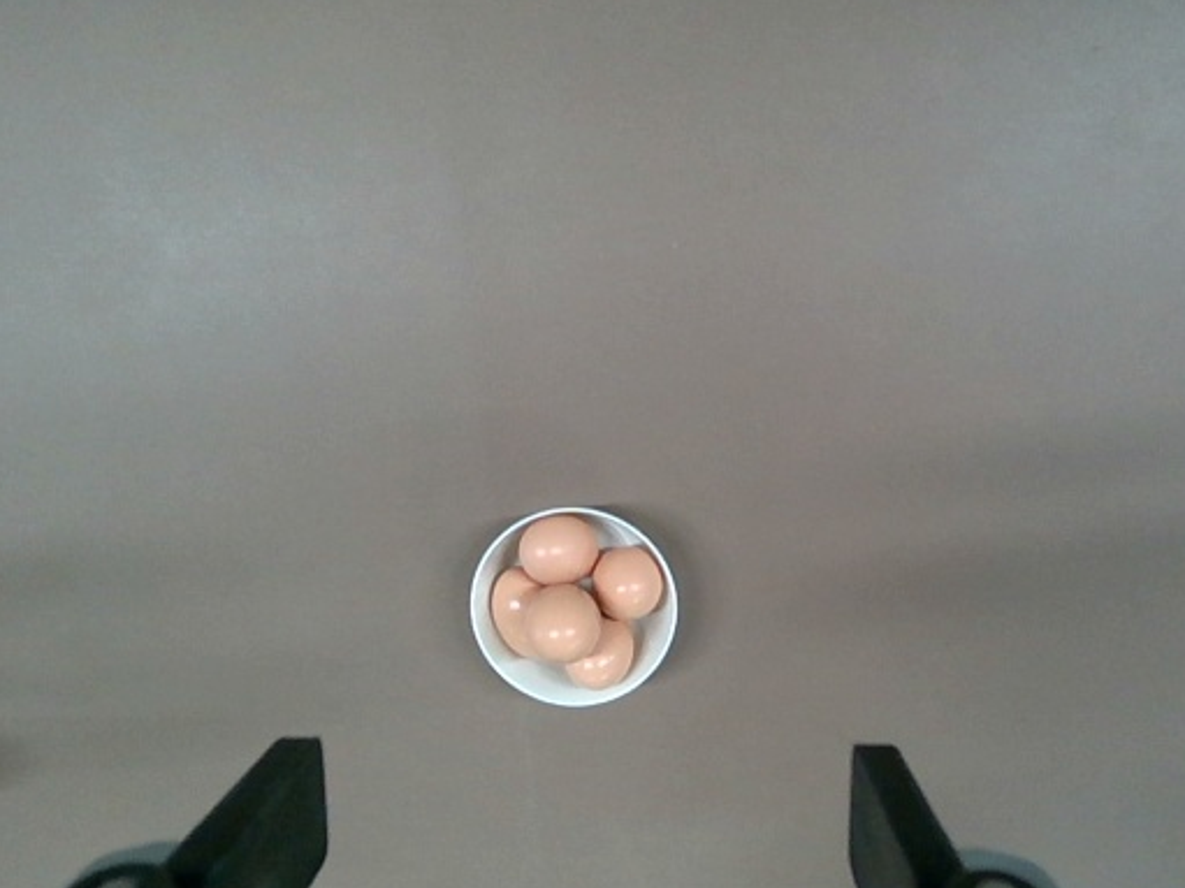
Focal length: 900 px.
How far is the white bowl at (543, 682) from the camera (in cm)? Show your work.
True size ≈ 12.0 cm
Edges: (471, 607), (675, 607)
Size in the image = 675 − 471 = 204 px
Depth = focal length × true size / size in the image = 900 × 12.0 / 204 = 52.9 cm
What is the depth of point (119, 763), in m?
0.58
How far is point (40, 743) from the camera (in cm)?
57.8
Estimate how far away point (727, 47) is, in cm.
51.1
